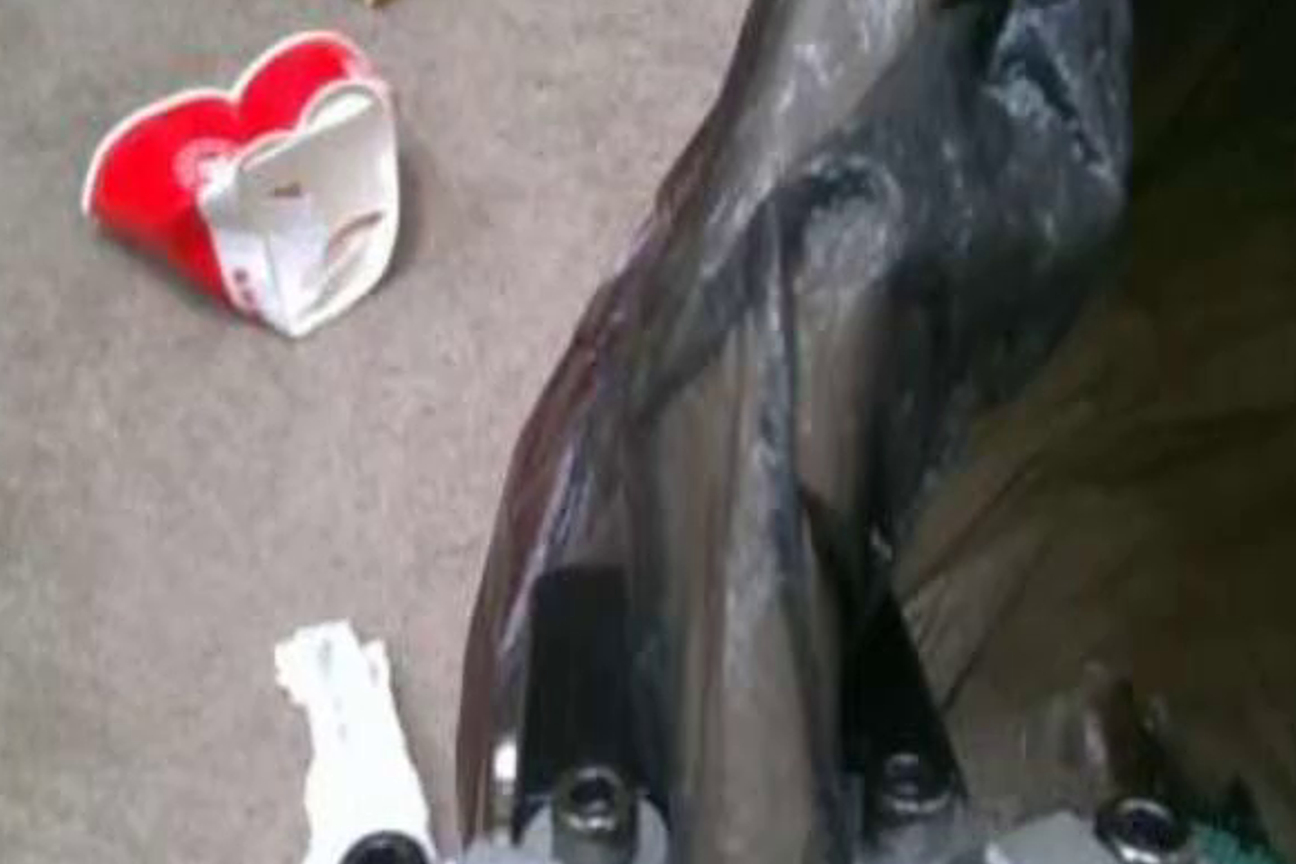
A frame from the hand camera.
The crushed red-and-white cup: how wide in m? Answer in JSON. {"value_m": 0.114}
